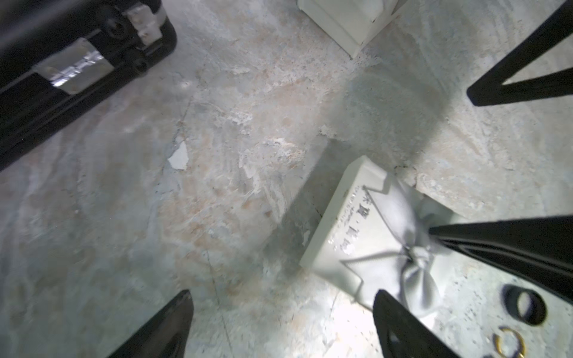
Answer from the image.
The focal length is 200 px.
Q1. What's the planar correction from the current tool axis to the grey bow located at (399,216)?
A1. 6.6 cm right, 2.1 cm up

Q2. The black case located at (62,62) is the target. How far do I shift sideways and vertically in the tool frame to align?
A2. 13.2 cm left, 9.4 cm up

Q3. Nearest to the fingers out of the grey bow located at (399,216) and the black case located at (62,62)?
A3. grey bow

